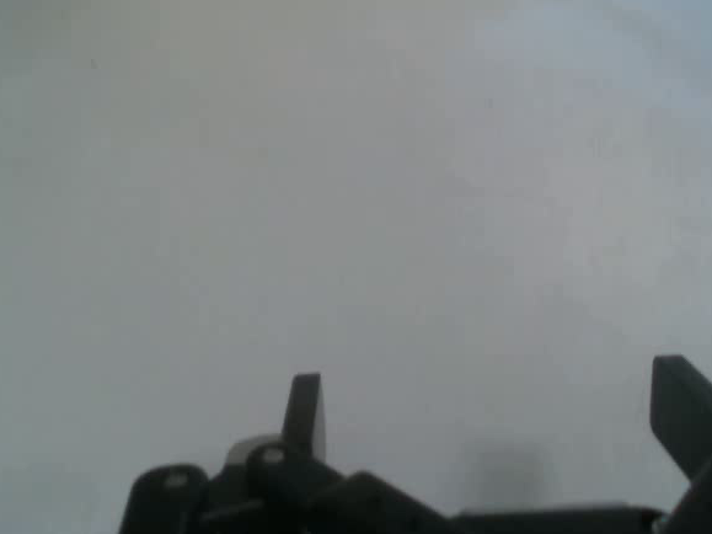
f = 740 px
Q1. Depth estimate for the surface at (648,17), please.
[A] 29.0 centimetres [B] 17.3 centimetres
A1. A

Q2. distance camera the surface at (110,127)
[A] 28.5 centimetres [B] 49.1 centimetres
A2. A

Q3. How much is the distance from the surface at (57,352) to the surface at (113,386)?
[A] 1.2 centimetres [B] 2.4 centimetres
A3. B

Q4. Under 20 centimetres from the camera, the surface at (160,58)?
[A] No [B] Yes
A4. A

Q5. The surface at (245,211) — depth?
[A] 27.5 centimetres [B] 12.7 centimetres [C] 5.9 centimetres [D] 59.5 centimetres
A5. A

